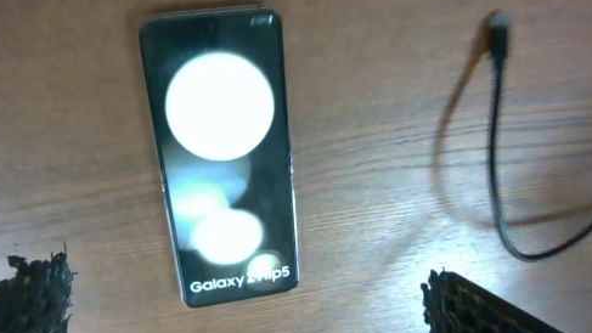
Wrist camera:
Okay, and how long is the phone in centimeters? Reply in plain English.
Measured along its longest side, the phone is about 16.3 cm.
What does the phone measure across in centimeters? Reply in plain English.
The breadth of the phone is about 7.0 cm.
